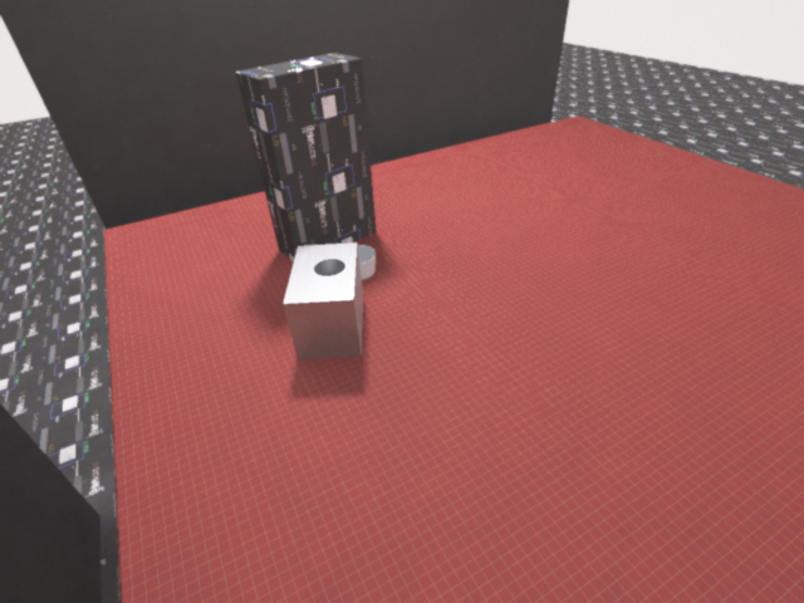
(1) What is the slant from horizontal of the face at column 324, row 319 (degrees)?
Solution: 90°
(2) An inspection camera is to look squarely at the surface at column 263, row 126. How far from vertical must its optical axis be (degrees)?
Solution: 89°
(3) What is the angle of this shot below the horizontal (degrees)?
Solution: 38°
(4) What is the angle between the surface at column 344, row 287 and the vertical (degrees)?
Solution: 90°
